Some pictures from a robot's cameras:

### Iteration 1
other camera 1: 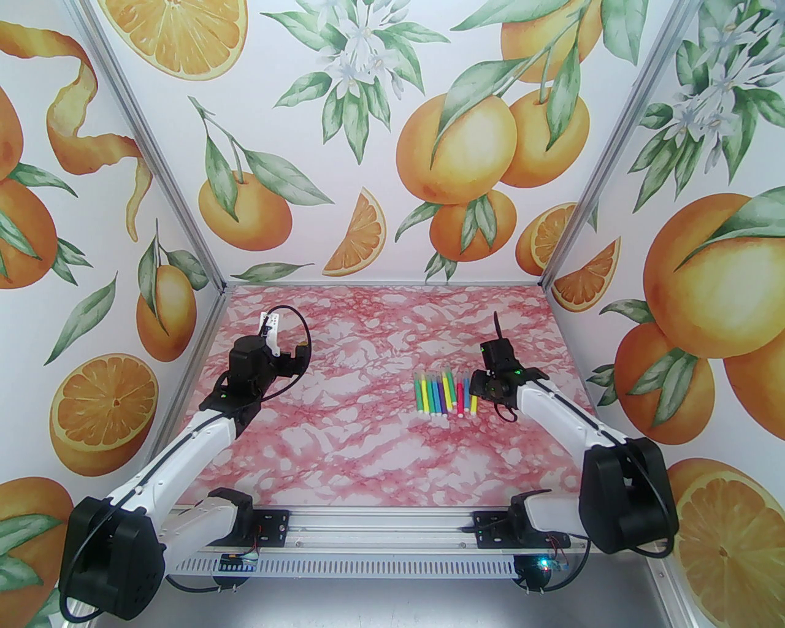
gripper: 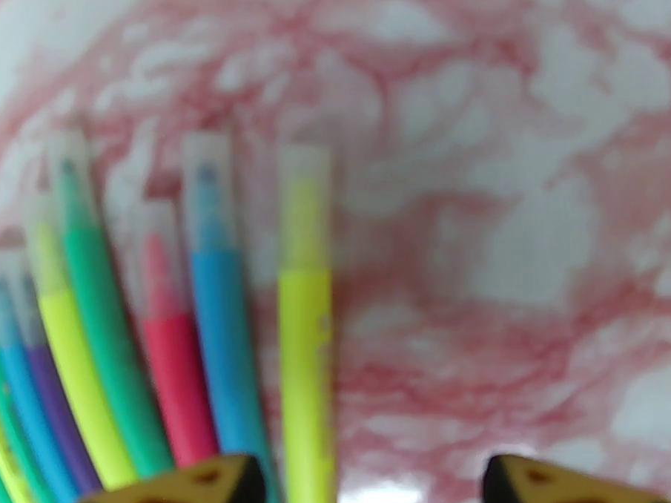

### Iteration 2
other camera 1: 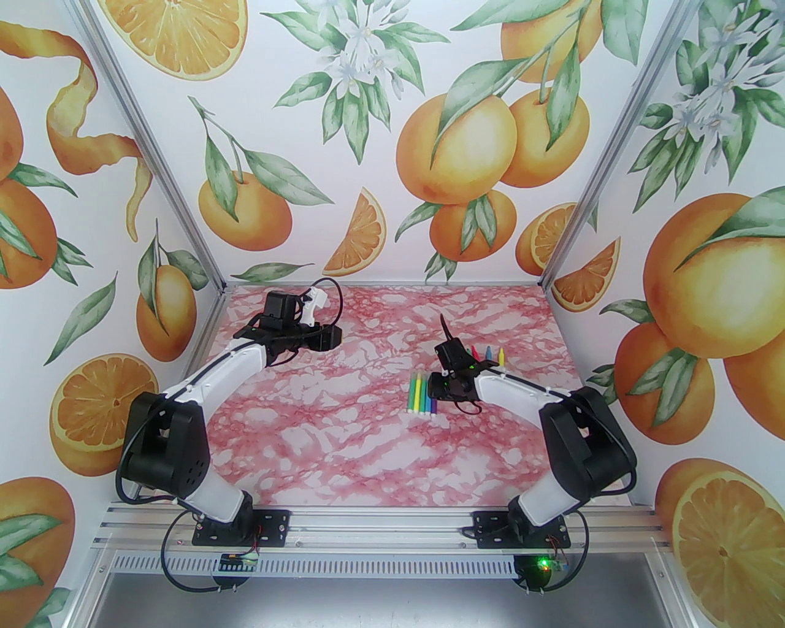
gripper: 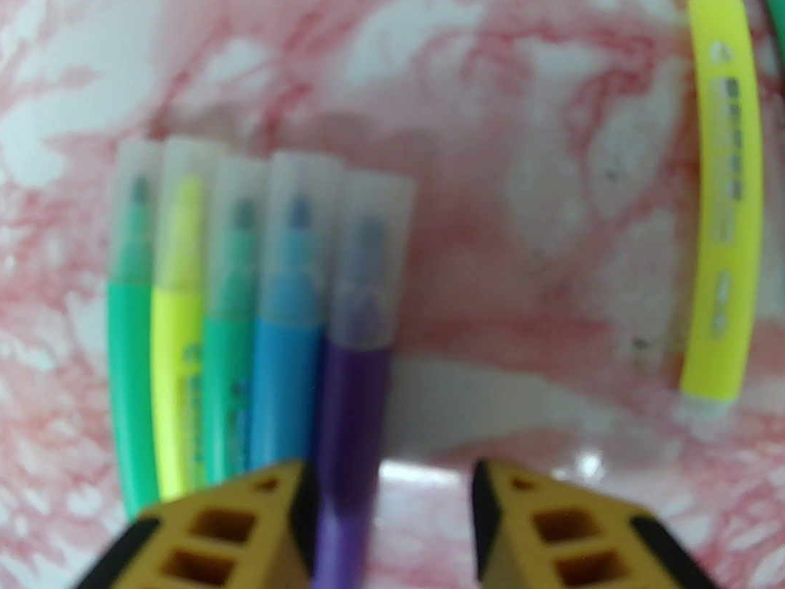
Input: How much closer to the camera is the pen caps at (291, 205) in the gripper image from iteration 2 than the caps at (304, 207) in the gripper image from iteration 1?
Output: 48 millimeters
